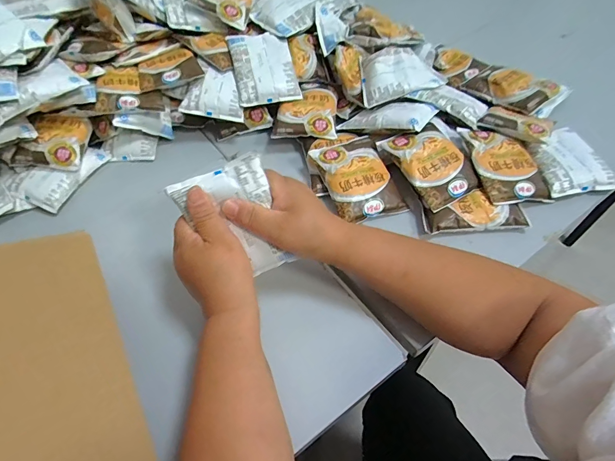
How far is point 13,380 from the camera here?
0.286 meters

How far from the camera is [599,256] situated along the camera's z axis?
124.0 centimetres

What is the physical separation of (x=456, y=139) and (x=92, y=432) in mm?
528

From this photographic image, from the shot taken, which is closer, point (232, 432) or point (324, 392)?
point (232, 432)

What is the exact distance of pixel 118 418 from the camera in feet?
0.949

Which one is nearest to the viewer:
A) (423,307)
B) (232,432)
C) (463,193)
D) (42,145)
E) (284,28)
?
(232,432)

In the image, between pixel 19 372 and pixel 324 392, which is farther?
pixel 324 392

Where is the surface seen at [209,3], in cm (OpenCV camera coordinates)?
(-15.4, -35.6, 57.8)

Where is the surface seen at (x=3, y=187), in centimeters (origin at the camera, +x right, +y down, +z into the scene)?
(-44.1, -6.3, 52.4)

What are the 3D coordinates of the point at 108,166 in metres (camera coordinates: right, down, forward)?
(-0.318, -0.102, 0.579)

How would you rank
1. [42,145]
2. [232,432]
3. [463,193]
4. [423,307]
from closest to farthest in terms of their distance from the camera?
[232,432], [423,307], [463,193], [42,145]

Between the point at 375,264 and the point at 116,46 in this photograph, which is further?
the point at 116,46

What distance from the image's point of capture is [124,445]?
0.279m

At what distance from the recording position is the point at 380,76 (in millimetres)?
551

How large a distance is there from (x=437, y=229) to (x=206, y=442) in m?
0.338

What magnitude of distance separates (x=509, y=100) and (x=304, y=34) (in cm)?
33.9

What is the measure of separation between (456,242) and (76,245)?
44.3cm

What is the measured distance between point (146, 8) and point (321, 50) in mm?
271

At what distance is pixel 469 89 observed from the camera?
0.592m

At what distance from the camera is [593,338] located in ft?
0.842

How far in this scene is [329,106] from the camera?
567 mm

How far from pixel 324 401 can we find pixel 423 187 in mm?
285

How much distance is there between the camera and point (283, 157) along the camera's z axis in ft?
1.891
